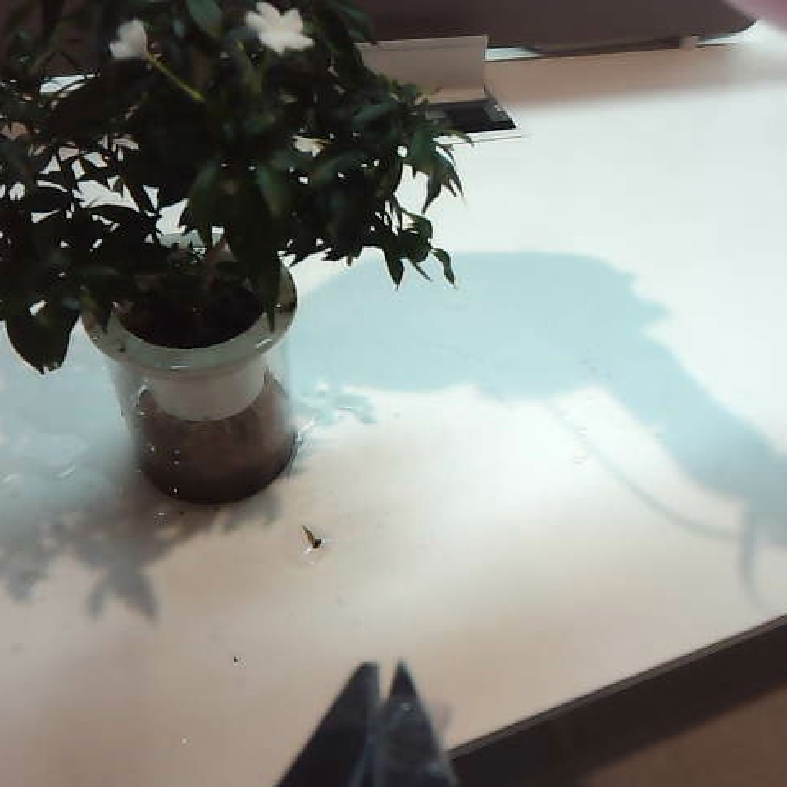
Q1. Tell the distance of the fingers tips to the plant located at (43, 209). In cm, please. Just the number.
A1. 30.3

